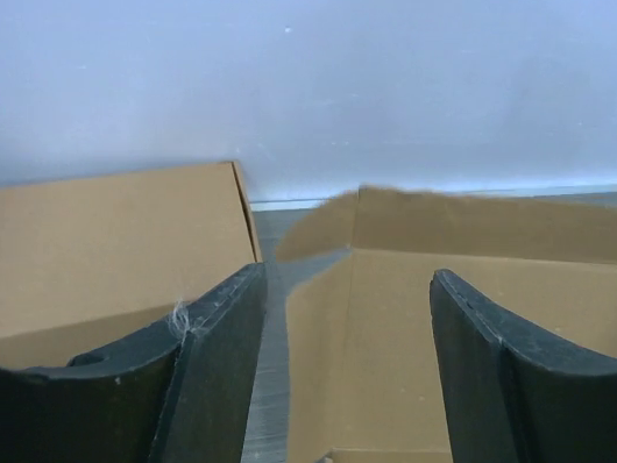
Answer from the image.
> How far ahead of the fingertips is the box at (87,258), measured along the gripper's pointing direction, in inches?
6.5 inches
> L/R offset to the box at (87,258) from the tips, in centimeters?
25.1 centimeters left
